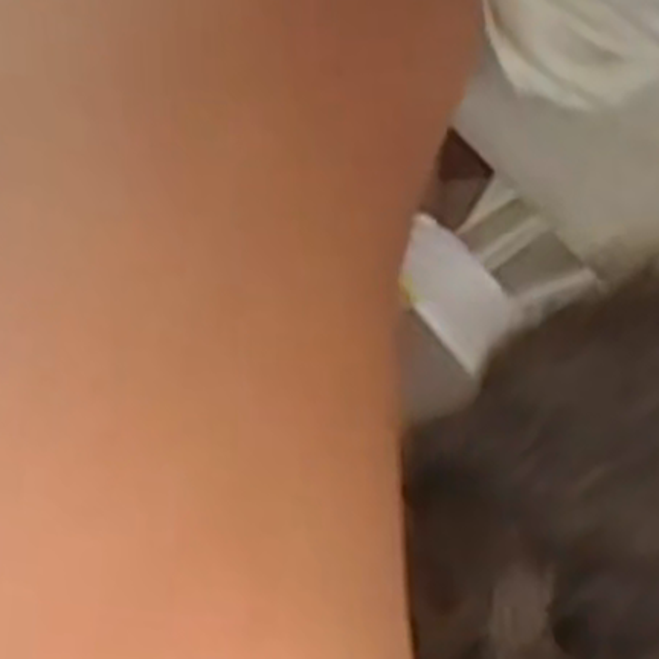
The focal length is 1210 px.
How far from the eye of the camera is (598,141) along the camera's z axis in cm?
32.2

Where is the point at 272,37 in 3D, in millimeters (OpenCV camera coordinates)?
(-11, -54, 223)

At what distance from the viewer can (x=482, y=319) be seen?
283 mm

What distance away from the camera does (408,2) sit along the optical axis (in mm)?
232

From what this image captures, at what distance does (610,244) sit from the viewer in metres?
0.32

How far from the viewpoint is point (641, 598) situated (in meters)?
0.24

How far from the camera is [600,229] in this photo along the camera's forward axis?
0.32 meters

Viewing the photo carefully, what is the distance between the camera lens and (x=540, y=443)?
25.7 cm

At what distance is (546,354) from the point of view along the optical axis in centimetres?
27.0

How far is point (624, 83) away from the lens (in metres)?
0.29
